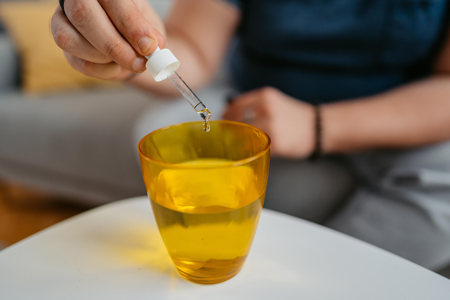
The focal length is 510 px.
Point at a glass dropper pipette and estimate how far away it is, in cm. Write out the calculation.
Location: (168, 71)
Opposite edges: (152, 53), (208, 130)
Span in the image = sqrt((208 - 152)^2 + (130 - 53)^2) = 95 px
True span: about 6.9 cm
Distance = focal length * true span / span in the image = 510 * 6.9 / 95 = 37.0 cm
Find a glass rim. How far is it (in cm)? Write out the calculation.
Location: (212, 166)
Opposite edges: (137, 151), (270, 145)
Span in the image = sqrt((270 - 137)^2 + (151 - 145)^2) = 133 px
True span: about 8.3 cm
Distance = focal length * true span / span in the image = 510 * 8.3 / 133 = 31.8 cm
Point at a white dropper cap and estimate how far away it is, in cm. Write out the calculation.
Location: (161, 63)
Opposite edges: (150, 73), (173, 54)
Span in the image = sqrt((173 - 150)^2 + (73 - 54)^2) = 30 px
True span: about 2.1 cm
Distance = focal length * true span / span in the image = 510 * 2.1 / 30 = 35.7 cm
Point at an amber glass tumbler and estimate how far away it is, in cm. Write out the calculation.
Location: (207, 193)
Opposite edges: (201, 122), (211, 282)
Span in the image = sqrt((211 - 201)^2 + (282 - 122)^2) = 160 px
True span: about 10.8 cm
Distance = focal length * true span / span in the image = 510 * 10.8 / 160 = 34.4 cm
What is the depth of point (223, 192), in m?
0.329
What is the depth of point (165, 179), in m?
0.328
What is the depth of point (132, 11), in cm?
34.7
